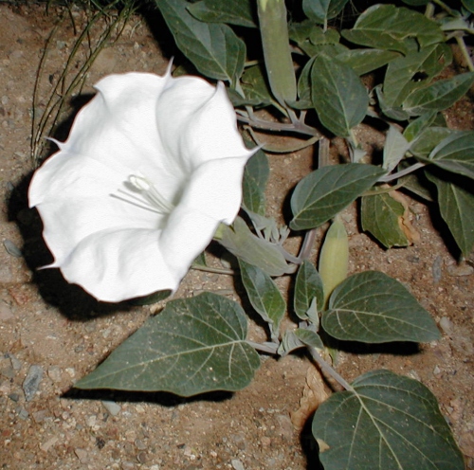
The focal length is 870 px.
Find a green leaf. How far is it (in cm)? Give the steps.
Pixel: (183, 352)
Opposite edges: (75, 386), (246, 334)
Span in the image = sqrt((246 - 75)^2 + (386 - 334)^2) = 179 px
Real span ≈ 9.4 cm
Depth = focal length * real span / span in the image = 870 * 9.4 / 179 = 45.7 cm
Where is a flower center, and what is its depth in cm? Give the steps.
Pixel: (144, 195)
Opposite edges: (124, 183), (172, 210)
Span in the image = sqrt((172 - 124)^2 + (210 - 183)^2) = 55 px
Real span ≈ 3.0 cm
Depth = focal length * real span / span in the image = 870 * 3.0 / 55 = 47.5 cm
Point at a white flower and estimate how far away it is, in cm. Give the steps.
Pixel: (140, 184)
Opposite edges: (76, 282), (207, 83)
Span in the image = sqrt((207 - 76)^2 + (282 - 83)^2) = 238 px
Real span ≈ 12.2 cm
Depth = focal length * real span / span in the image = 870 * 12.2 / 238 = 44.6 cm
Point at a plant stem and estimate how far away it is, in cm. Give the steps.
Pixel: (278, 125)
Opposite edges: (237, 118), (319, 133)
Span in the image = sqrt((319 - 237)^2 + (133 - 118)^2) = 83 px
Real span ≈ 5.7 cm
Depth = focal length * real span / span in the image = 870 * 5.7 / 83 = 59.7 cm
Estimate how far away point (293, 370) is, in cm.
56.0
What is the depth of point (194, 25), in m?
0.557
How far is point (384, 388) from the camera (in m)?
0.493
